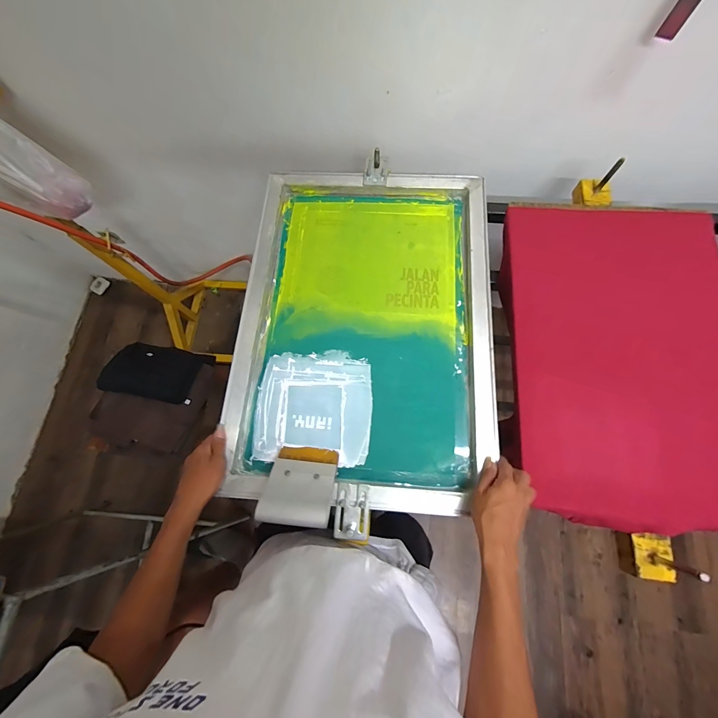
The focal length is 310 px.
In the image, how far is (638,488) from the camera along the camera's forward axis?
1.703 ft

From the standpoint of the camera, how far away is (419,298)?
62.3cm

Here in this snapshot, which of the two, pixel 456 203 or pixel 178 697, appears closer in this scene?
pixel 178 697

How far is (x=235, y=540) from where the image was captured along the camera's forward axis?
1.275m

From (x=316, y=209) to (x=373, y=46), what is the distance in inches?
13.14

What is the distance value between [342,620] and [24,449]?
5.838 ft

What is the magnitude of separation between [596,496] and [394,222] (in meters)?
0.637

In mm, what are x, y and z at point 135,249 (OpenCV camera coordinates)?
(-995, -485, 1388)

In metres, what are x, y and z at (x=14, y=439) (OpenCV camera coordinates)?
(-1.456, 0.340, 1.321)

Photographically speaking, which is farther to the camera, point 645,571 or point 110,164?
point 110,164

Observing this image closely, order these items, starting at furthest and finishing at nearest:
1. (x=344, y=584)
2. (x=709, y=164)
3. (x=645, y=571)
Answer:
(x=709, y=164), (x=645, y=571), (x=344, y=584)

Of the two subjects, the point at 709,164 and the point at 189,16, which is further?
the point at 189,16

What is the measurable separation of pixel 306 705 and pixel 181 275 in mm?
1766

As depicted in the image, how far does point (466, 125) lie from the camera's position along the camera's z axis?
0.672m

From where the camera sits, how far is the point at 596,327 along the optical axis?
1.920 feet

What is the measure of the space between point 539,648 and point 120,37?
8.179 ft

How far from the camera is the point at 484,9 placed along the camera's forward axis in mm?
553

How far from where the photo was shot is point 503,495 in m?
0.438

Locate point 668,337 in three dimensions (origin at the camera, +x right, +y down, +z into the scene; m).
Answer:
(0.559, -0.038, 0.564)

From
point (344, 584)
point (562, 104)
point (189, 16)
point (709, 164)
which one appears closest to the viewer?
point (344, 584)

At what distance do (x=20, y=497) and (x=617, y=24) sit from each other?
7.785 feet

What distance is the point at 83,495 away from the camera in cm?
139.6

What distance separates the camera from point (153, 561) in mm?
391
